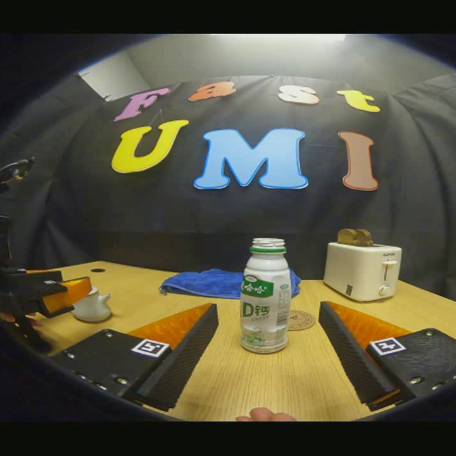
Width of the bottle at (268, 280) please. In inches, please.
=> About 2.4 inches
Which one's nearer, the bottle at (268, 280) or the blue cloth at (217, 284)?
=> The bottle
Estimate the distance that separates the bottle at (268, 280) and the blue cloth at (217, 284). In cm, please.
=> About 32.0 centimetres
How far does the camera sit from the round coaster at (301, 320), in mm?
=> About 334 millimetres
